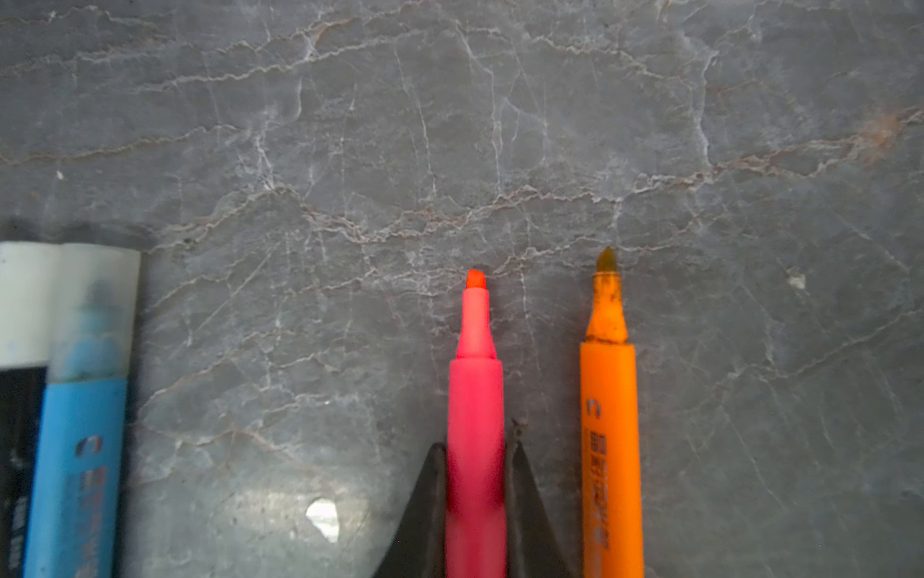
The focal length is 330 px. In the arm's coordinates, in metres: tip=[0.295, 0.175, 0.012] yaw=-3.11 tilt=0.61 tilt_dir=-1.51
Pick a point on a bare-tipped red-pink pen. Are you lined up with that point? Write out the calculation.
Bare-tipped red-pink pen: pixel (475, 390)
Spot straight below the gripper: (471, 466)
Gap right in the picture ≈ 0.001 m
Gap up in the picture ≈ 0.022 m
Picture right, in the arm's axes = (cos(yaw), sin(yaw)) = (cos(-3.11), sin(-3.11)) = (-1.000, -0.032)
Picture up, in the arm's axes = (-sin(yaw), cos(yaw)) = (0.032, -1.000)
Move = gap right × picture right + gap up × picture up = 0.001 × (-1.000, -0.032) + 0.022 × (0.032, -1.000) = (0.000, -0.022) m
Goal = tip + move = (0.295, 0.175) + (0.000, -0.022) = (0.295, 0.153) m
Length of the move = √(0.000² + (-0.022)²) = 0.022 m
Lined up (within 0.02 m)? 0.022 ≥ 0.02, so no
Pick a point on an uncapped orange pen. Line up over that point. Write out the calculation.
Uncapped orange pen: pixel (609, 425)
Spot straight below the gripper: (471, 466)
Gap right in the picture ≈ 0.036 m
Gap up in the picture ≈ 0.014 m
Picture right, in the arm's axes = (cos(yaw), sin(yaw)) = (cos(-3.11), sin(-3.11)) = (-1.000, -0.032)
Picture up, in the arm's axes = (-sin(yaw), cos(yaw)) = (0.032, -1.000)
Move = gap right × picture right + gap up × picture up = 0.036 × (-1.000, -0.032) + 0.014 × (0.032, -1.000) = (-0.036, -0.015) m
Goal = tip + move = (0.295, 0.175) + (-0.036, -0.015) = (0.259, 0.160) m
Length of the move = √((-0.036)² + (-0.015)²) = 0.039 m
Lined up before moving (within 0.02 m)? 0.039 ≥ 0.02, so no
